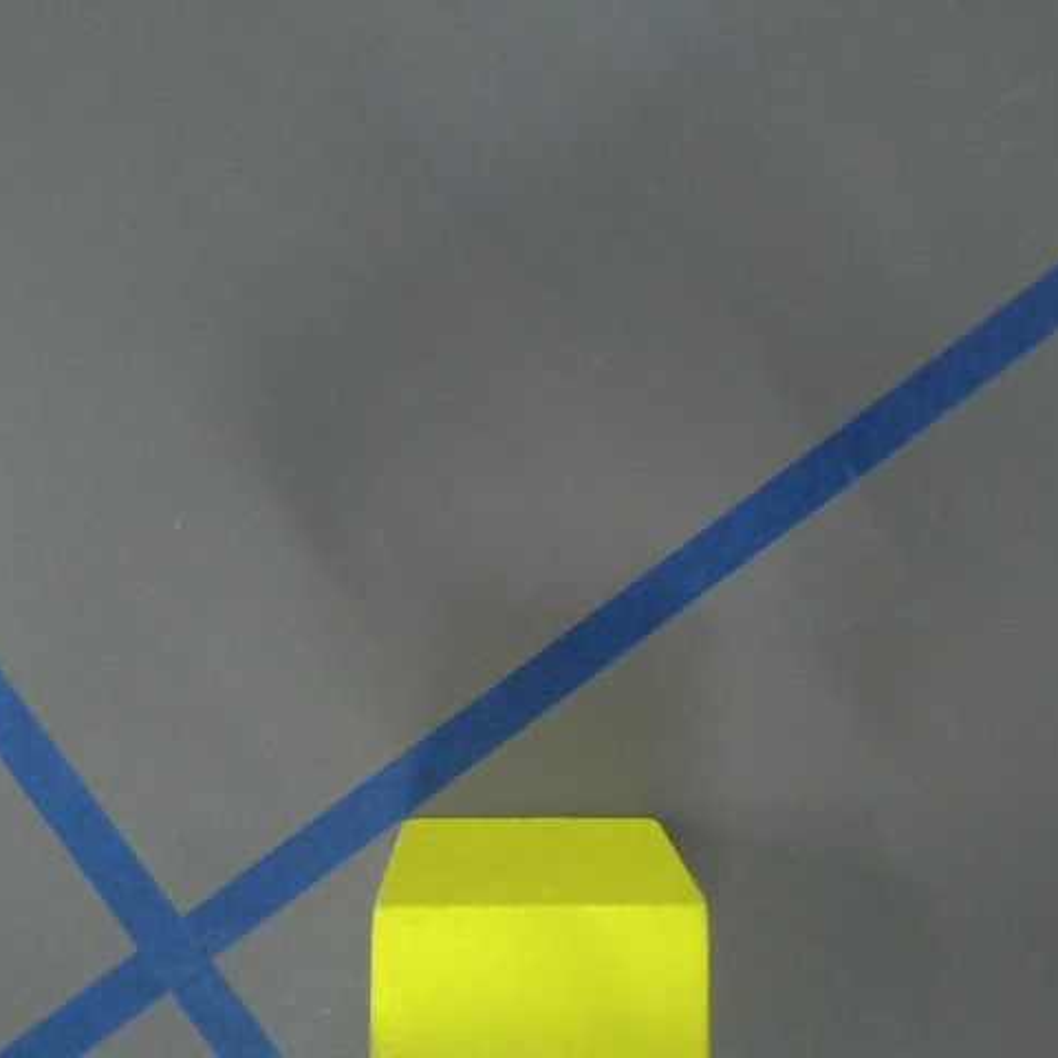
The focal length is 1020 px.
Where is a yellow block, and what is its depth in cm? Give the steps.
Pixel: (534, 937)
Edge pixels: (373, 937), (706, 937)
Apparent size = 706 - 373 = 333 px
Actual size ≈ 5.0 cm
Depth = focal length · actual size / apparent size = 1020 · 5.0 / 333 = 15.3 cm
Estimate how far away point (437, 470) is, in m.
0.200
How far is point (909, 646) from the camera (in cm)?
20.1
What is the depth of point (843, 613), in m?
0.201
